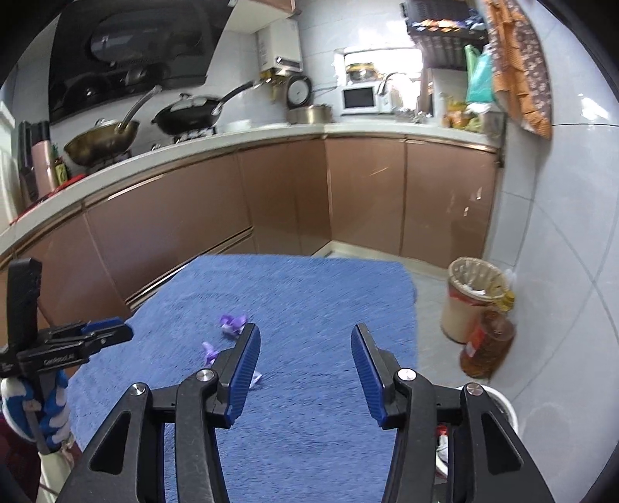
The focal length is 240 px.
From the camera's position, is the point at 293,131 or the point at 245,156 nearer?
the point at 245,156

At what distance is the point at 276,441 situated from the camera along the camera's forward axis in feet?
0.763

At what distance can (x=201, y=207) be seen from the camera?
0.724 m

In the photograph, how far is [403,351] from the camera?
12.98 inches

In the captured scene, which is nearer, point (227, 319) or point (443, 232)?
point (227, 319)

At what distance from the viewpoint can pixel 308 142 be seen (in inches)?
42.16

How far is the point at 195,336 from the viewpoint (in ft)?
1.297

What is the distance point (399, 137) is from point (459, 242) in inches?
23.53

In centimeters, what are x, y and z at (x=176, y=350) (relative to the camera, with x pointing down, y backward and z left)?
(14.7, -36.8, 23.3)

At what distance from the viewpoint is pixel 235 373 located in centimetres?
7.7

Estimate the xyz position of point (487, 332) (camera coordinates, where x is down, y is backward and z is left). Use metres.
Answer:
(0.206, -0.592, -0.593)

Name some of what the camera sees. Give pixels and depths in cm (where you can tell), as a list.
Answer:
- amber oil bottle [488, 344]: 59.2 cm
- white trash bin [502, 405]
- tan waste basket [472, 298]: 68.1 cm

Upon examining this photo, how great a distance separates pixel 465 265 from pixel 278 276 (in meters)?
0.792

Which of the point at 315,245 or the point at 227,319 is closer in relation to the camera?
the point at 227,319

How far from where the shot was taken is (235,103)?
1.221 meters

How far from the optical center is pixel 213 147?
676 mm

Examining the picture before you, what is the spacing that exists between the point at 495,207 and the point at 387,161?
22.51 inches

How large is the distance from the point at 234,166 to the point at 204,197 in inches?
6.60
